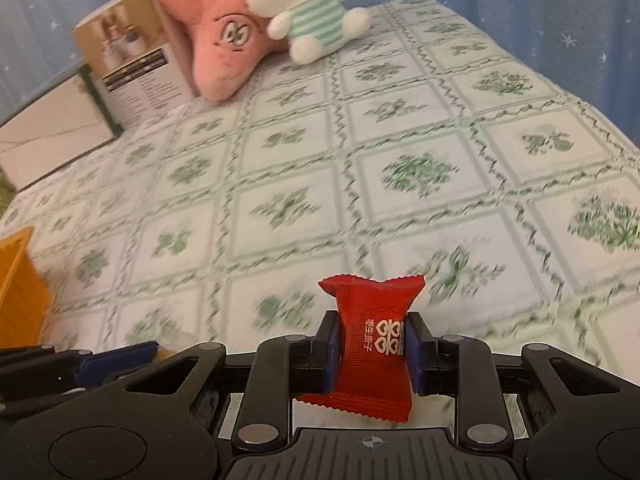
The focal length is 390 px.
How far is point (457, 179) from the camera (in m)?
0.265
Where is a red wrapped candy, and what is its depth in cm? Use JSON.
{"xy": [373, 339], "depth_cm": 13.4}
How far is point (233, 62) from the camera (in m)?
0.428
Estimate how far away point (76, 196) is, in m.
0.394
